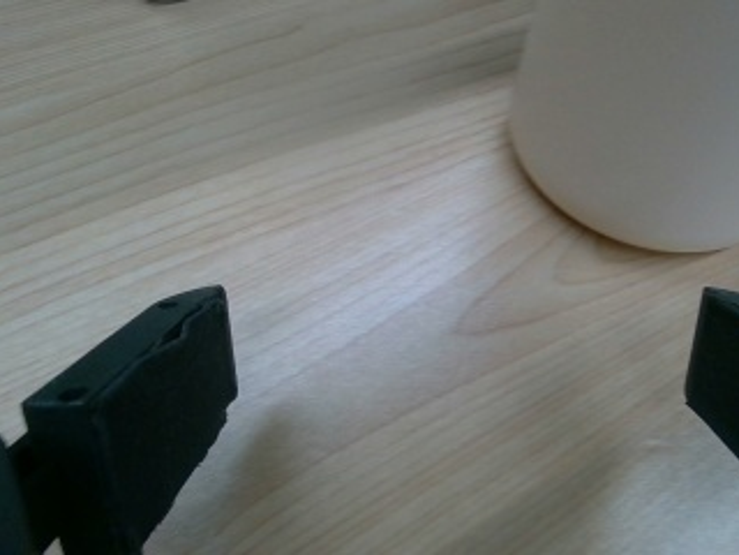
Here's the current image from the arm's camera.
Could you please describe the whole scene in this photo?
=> A pale, light wood-grain surface fills most of the view, with a smooth, off-white rounded object standing at the upper right. Two black gripper fingers reach in from the lower left and the right edge. A small part of something dark is just visible at the top edge.
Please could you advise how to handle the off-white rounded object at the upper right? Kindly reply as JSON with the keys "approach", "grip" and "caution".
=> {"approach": "move over to the object with the fingers open, and place one on each side of it", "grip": "close gently and evenly on its curved sides", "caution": "keep it upright, since its top is out of view and it may be open or hold something"}
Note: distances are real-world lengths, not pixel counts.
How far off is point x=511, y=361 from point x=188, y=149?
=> Roughly 11.1 cm in a straight line.
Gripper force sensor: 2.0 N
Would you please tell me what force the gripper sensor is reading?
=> The gripper force sensor reads 2.0 N.
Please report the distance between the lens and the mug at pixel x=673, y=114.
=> It's 9.9 cm away.
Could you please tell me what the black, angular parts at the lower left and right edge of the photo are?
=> The gripper's fingers
